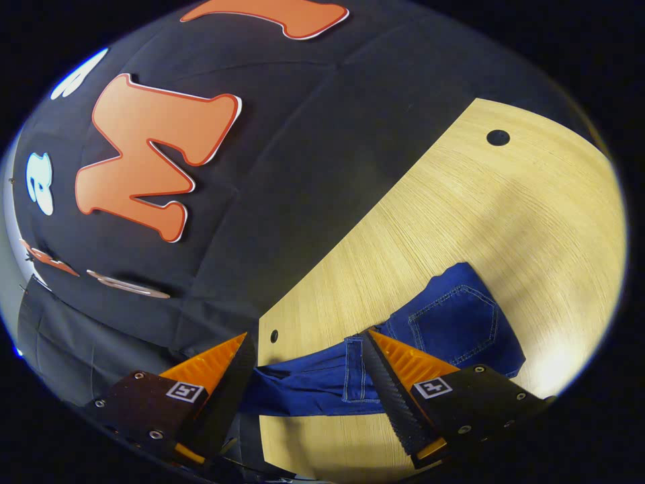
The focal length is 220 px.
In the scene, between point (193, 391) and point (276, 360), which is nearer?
point (193, 391)

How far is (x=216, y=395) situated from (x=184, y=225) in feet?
1.404

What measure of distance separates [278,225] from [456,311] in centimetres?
40.3

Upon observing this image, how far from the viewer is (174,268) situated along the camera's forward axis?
462mm

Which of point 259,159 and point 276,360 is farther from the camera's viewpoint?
point 276,360

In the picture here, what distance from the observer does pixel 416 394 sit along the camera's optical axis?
62mm

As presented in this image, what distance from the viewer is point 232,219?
0.429m

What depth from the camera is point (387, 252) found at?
0.457 metres

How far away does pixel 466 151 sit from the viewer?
1.197 feet

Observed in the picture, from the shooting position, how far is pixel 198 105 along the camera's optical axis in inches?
9.57

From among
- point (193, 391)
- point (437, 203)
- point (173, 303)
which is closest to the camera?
point (193, 391)

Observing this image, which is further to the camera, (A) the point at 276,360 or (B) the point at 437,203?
(A) the point at 276,360

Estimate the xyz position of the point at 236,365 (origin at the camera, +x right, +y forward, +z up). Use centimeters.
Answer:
(-4.6, 9.5, -7.8)

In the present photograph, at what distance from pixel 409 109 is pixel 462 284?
0.402m

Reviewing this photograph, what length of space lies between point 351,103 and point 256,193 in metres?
0.278

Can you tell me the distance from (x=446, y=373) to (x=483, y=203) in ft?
1.147

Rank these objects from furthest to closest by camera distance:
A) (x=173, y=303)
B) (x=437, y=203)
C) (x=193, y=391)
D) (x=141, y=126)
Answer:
(x=173, y=303) > (x=437, y=203) > (x=141, y=126) > (x=193, y=391)

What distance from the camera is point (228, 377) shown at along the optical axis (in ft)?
0.258

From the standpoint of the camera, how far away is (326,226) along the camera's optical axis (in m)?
0.541

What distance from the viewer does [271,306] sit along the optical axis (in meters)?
0.744

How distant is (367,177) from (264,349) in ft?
2.339

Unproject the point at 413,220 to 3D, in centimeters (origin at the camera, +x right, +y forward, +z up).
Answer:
(19.6, 43.4, 5.2)

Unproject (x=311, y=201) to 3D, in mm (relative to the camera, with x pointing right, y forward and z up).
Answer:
(-23, 465, 101)
